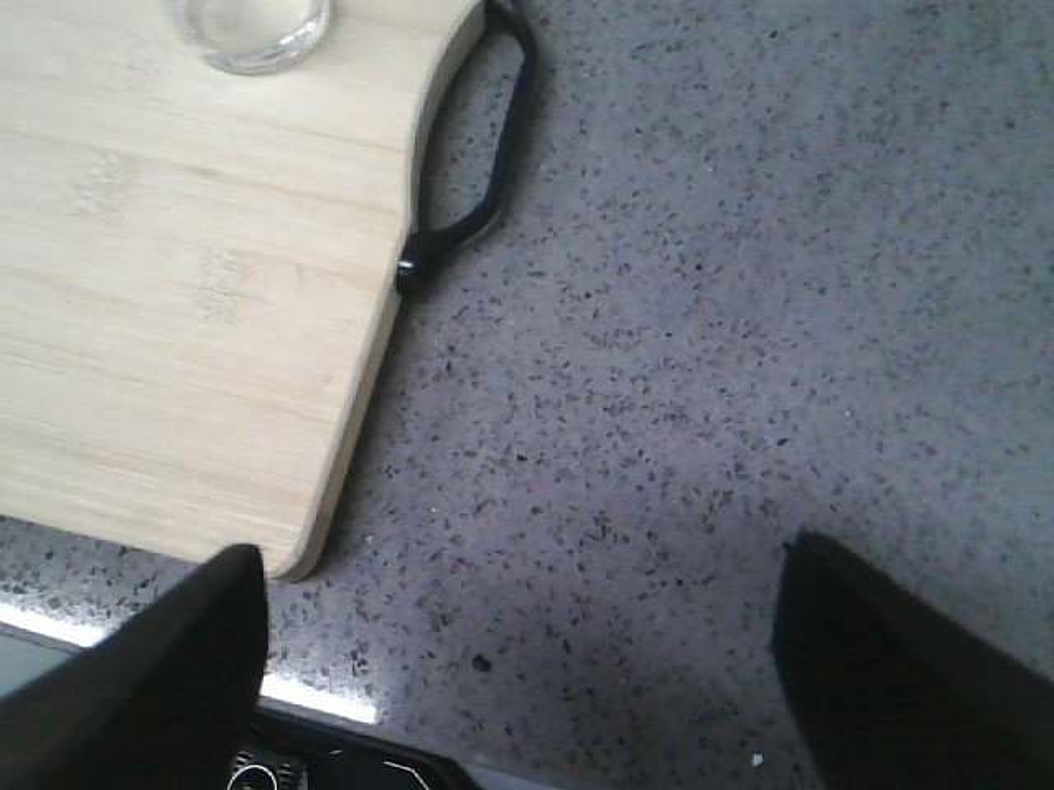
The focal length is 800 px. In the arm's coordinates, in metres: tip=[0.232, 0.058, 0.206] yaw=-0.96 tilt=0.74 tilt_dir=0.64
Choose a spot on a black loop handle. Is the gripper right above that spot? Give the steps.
Black loop handle: pixel (513, 129)
Going straight down, the gripper lands at: (547, 639)
Gap right in the picture ≈ -0.004 m
Gap up in the picture ≈ 0.141 m
Picture right, in the arm's axes = (cos(yaw), sin(yaw)) = (cos(-0.96), sin(-0.96)) = (0.574, -0.819)
Picture up, in the arm's axes = (-sin(yaw), cos(yaw)) = (0.819, 0.574)
Move = gap right × picture right + gap up × picture up = -0.004 × (0.574, -0.819) + 0.141 × (0.819, 0.574) = (0.113, 0.084) m
Target = tip + move = (0.232, 0.058) + (0.113, 0.084) = (0.345, 0.142) m
Length of the move = √(0.113² + 0.084²) = 0.141 m
Lined up (within 0.02 m)? 0.141 ≥ 0.02, so no
